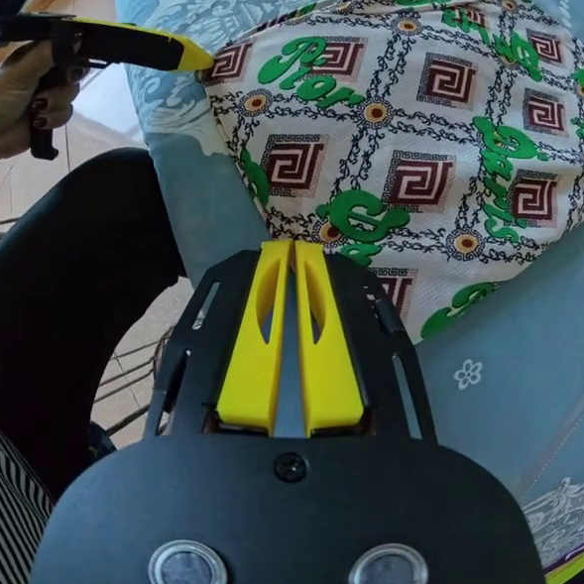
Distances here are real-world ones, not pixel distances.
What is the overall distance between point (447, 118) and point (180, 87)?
0.901 ft

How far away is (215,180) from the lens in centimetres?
24.1

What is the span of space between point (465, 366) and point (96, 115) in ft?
5.765

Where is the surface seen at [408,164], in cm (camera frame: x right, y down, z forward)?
(9.4, -10.0, 19.5)

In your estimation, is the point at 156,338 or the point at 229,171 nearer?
the point at 229,171

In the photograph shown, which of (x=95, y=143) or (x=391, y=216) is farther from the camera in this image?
(x=95, y=143)

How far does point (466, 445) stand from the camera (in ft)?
0.709

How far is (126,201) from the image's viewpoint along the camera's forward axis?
0.268 metres

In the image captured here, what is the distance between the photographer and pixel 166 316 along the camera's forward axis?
1033 millimetres

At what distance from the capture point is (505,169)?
17.8 cm

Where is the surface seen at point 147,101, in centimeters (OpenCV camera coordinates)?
(-17.2, -21.6, 24.9)

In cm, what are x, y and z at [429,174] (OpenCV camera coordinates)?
(11.1, -9.1, 19.3)

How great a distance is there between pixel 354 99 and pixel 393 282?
157 millimetres

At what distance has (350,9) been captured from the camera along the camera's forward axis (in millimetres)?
181

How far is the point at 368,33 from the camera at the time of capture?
0.181 m

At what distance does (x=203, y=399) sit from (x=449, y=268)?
0.209 m

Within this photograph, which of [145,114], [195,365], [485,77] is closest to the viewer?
[195,365]

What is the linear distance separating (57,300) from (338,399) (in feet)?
1.039

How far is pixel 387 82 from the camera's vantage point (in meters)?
0.187

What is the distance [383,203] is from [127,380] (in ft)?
4.331

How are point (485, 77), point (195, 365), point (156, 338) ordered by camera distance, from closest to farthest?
point (195, 365)
point (485, 77)
point (156, 338)

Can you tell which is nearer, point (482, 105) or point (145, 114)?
point (482, 105)

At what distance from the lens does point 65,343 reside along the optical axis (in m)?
0.259
